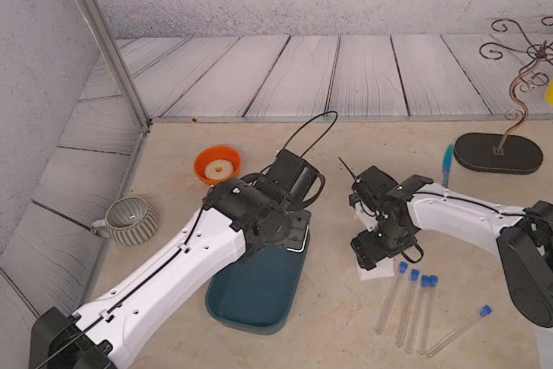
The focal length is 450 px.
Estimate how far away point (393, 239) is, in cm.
81.4
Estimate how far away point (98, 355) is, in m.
0.401
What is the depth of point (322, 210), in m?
1.058
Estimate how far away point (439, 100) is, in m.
1.230
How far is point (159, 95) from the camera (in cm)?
121.1
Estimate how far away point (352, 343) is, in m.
0.856
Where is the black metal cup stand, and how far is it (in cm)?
(539, 57), 91.9 cm
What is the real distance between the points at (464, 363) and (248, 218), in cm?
55.3
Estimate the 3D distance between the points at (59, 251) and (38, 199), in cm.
12.6
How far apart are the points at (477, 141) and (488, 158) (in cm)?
5.9
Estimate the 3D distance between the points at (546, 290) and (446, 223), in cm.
15.8
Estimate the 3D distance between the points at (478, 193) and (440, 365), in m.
0.430
